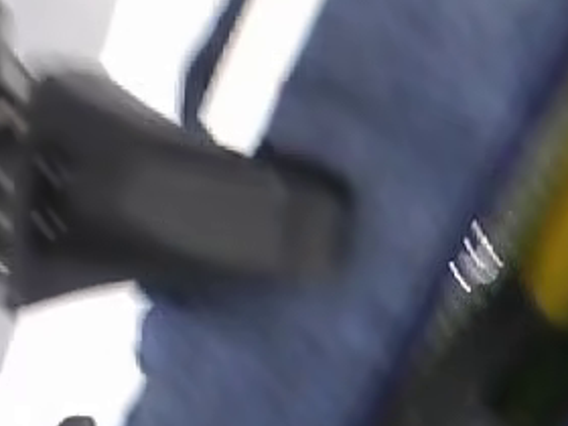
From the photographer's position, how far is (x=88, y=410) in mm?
438

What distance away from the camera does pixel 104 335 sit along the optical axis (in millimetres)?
432

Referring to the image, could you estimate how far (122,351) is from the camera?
1.393 feet

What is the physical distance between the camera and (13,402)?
1.546 feet
